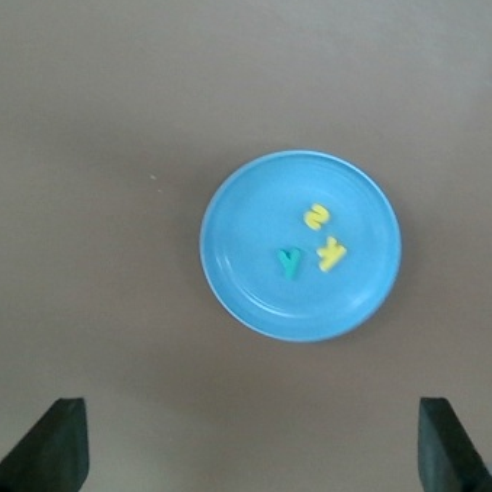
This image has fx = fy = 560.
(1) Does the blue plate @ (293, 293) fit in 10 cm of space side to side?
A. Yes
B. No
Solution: B.
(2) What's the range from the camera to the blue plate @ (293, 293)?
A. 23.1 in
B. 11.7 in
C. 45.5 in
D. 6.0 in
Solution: A.
